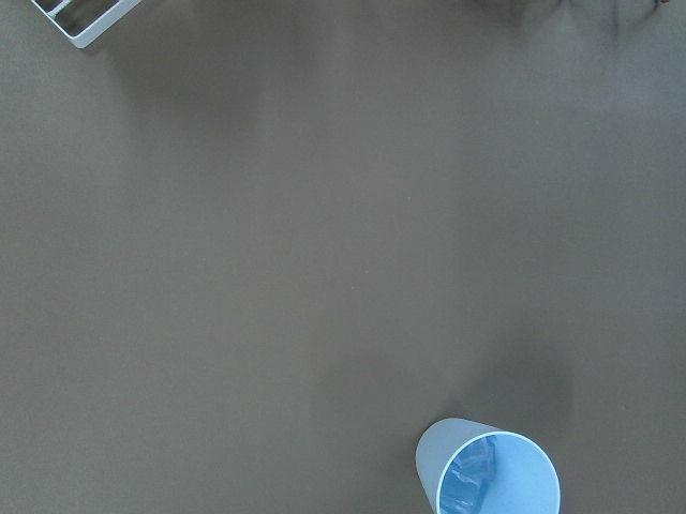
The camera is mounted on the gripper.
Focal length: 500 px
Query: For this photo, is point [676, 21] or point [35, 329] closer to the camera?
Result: point [35, 329]
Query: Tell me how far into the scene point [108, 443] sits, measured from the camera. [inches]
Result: 13.5
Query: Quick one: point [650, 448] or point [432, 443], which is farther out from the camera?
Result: point [650, 448]
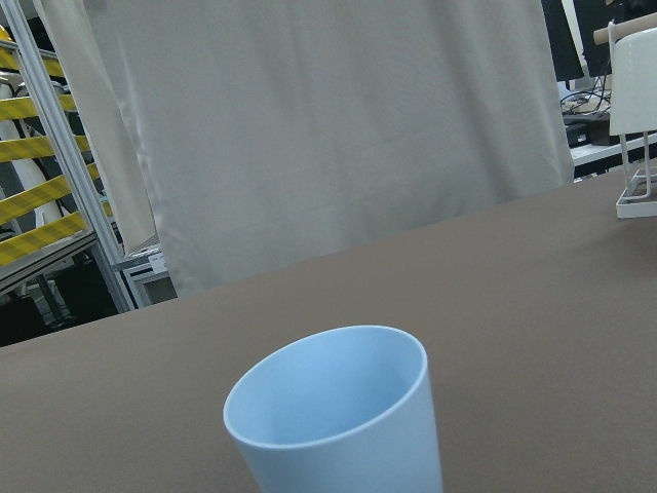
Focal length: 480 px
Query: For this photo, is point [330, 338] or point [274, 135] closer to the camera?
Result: point [330, 338]
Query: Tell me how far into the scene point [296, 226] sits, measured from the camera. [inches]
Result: 48.1
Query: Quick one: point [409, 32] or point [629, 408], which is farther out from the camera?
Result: point [409, 32]
